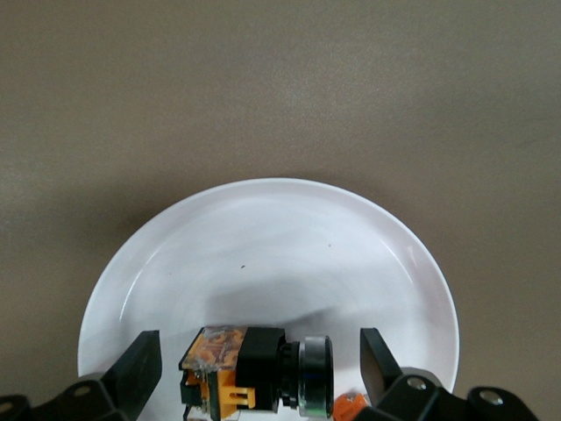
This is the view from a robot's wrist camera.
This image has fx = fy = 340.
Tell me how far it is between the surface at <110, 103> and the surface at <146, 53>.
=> ~1.1 inches
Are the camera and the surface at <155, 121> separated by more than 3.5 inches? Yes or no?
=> Yes
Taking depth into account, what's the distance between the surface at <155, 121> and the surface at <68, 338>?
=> ~4.8 inches
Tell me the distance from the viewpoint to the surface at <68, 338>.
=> ~6.9 inches
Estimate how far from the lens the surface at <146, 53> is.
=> ~6.1 inches
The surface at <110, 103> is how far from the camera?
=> ~6.2 inches
